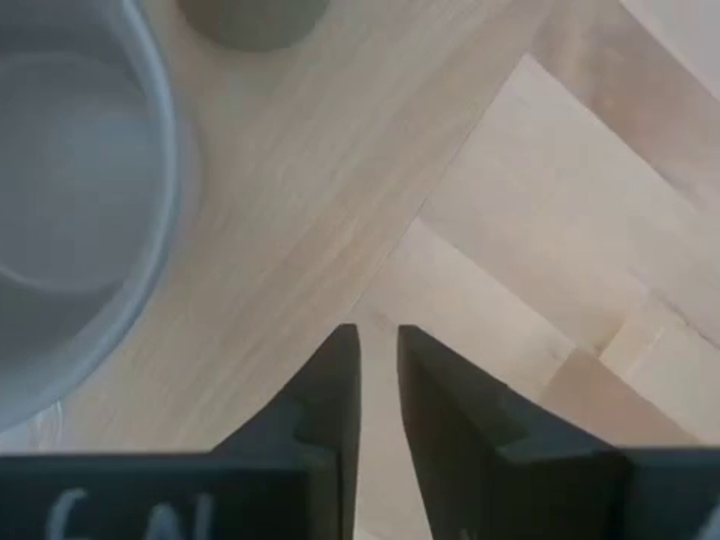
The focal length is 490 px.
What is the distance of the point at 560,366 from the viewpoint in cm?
25.7

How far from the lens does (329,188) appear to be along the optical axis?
18.1cm

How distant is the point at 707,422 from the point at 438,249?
188 millimetres

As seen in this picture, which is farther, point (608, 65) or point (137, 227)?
point (608, 65)

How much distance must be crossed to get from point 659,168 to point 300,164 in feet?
0.62

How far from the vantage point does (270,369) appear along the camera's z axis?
0.613 ft

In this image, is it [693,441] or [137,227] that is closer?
[137,227]

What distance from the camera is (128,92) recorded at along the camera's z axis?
6.41 inches

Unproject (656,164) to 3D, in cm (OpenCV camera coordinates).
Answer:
(14.9, -5.3, 25.1)

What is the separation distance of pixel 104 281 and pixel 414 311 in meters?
0.14

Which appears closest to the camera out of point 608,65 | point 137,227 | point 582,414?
point 137,227

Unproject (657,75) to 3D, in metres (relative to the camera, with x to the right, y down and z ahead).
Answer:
(0.146, -0.096, 0.245)

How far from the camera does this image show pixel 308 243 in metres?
0.18

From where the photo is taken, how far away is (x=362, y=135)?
18.1 centimetres

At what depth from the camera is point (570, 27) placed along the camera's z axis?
0.23 metres

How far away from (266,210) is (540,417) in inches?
5.22

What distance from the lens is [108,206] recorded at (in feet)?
0.55
